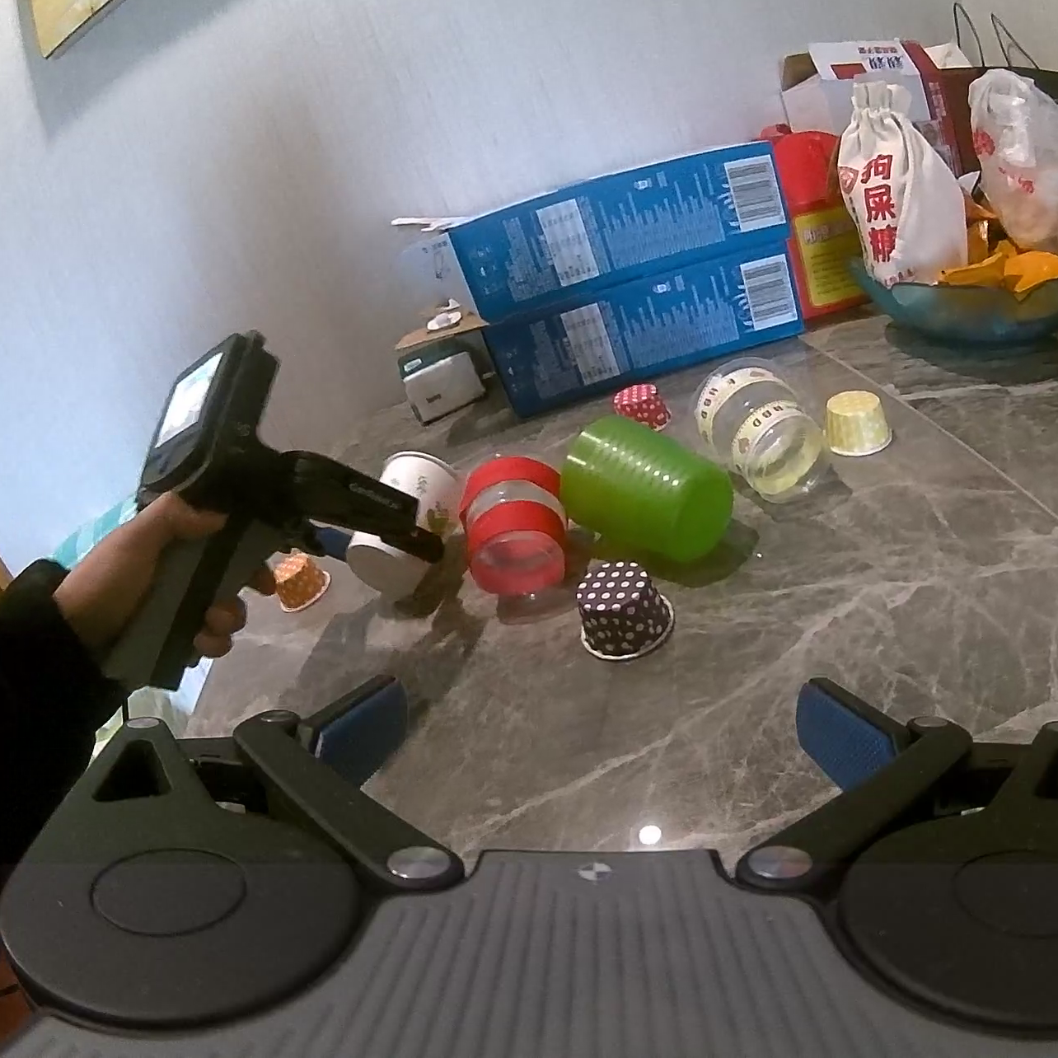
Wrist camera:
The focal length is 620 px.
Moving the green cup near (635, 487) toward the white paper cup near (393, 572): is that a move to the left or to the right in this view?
Left.
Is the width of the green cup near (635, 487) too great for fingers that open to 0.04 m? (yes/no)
Yes.
